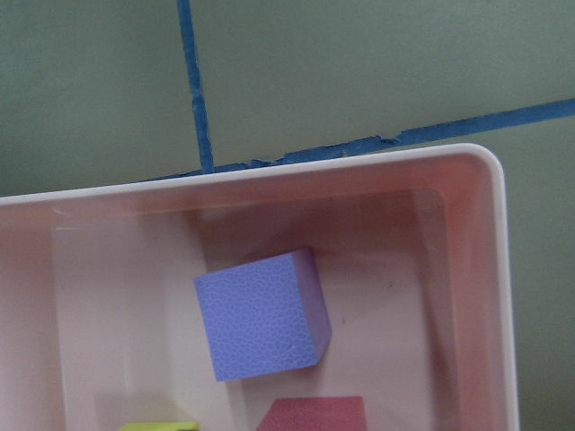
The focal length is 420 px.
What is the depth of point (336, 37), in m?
0.28
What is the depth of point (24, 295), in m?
0.31
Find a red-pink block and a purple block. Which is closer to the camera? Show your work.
Red-pink block: pixel (332, 413), depth ≈ 25.9 cm
Purple block: pixel (264, 313), depth ≈ 23.1 cm
Depths: 23.1 < 25.9
Answer: purple block
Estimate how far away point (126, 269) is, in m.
0.32
